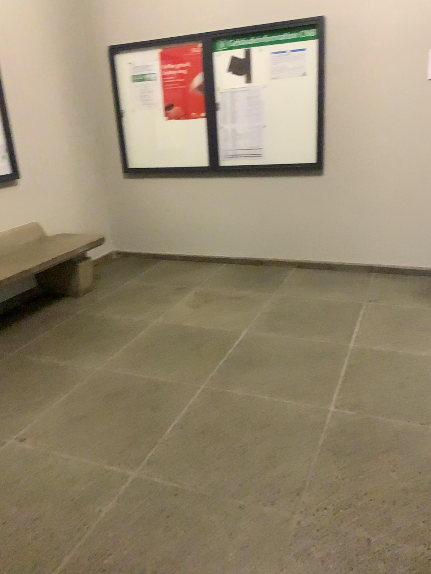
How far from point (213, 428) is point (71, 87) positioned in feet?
11.4

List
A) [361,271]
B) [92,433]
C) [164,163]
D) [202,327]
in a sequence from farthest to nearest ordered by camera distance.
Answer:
1. [164,163]
2. [361,271]
3. [202,327]
4. [92,433]

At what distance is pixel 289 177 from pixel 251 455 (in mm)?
2714

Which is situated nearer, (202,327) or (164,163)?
(202,327)

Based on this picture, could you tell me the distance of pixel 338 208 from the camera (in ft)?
13.3

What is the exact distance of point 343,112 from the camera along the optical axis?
3.79 metres

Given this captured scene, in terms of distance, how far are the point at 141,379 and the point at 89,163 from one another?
275cm

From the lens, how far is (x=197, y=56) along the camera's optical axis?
161 inches

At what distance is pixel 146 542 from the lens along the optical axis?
1634 mm

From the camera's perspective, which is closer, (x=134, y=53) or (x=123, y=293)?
(x=123, y=293)

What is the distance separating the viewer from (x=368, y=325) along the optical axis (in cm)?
313

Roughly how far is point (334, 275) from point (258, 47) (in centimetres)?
197

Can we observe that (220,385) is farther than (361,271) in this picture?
No

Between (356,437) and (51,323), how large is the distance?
2.32 m

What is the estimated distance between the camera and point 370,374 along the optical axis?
2.56 metres

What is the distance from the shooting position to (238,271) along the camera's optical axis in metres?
4.32

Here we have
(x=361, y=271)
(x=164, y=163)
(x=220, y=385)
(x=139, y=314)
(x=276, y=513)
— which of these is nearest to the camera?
(x=276, y=513)

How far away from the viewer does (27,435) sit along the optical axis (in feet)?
7.36

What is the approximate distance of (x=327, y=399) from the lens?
2.37m

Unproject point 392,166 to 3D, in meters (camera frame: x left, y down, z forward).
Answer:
(-1.41, -0.91, 3.77)

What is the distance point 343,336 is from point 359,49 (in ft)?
7.21

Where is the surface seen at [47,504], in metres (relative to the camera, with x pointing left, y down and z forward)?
(0.64, 0.86, 1.83)

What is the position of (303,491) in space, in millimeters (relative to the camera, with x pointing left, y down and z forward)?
(-335, 798, 1809)
